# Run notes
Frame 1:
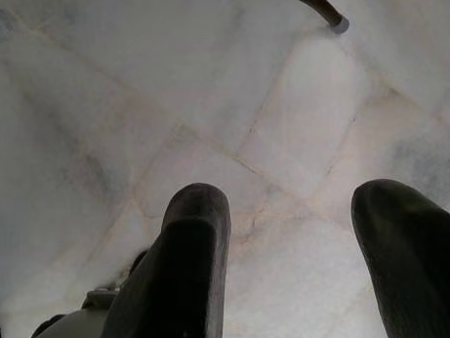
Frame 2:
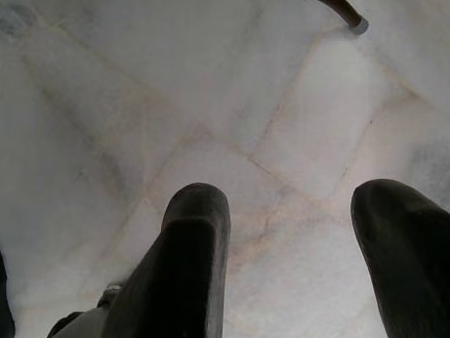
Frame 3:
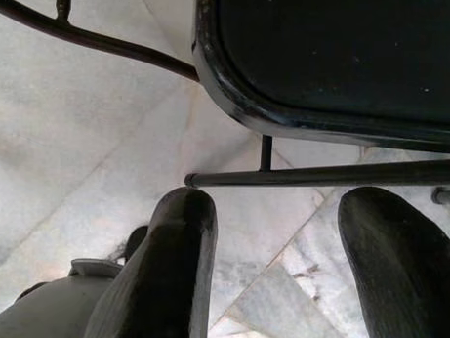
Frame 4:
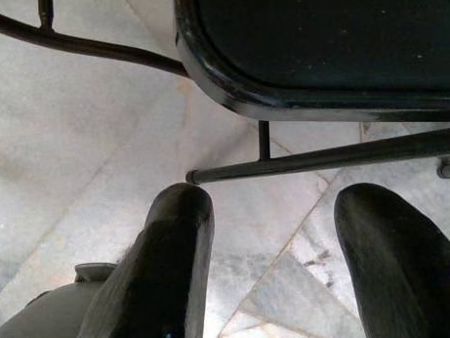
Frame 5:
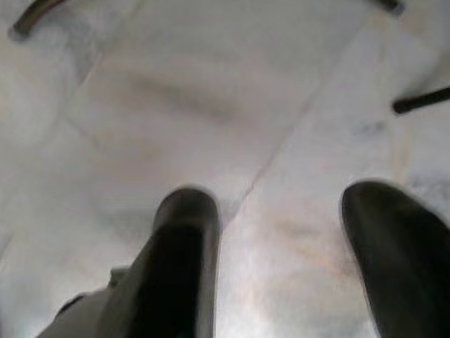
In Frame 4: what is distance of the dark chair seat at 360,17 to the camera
25.8cm
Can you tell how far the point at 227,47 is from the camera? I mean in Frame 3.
25.9cm
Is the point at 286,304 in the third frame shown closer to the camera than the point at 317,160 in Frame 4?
No
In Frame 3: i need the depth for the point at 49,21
49.3cm
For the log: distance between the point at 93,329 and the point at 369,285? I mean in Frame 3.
5.7cm
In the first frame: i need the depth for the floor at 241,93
65.1cm
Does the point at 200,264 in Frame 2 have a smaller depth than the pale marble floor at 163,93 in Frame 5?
Yes
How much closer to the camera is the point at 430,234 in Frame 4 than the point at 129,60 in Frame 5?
57.2cm
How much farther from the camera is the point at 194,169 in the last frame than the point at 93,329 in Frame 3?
57.2cm
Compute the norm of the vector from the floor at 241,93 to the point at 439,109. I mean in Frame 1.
34.4cm
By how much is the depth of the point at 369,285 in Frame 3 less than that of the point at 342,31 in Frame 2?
57.3cm
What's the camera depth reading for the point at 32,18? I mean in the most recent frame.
60.8cm
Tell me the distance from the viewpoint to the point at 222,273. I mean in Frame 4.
66.1cm
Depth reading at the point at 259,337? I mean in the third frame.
66.7cm
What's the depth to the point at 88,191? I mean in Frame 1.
62.7cm
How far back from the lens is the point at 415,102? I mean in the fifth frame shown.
62.2cm
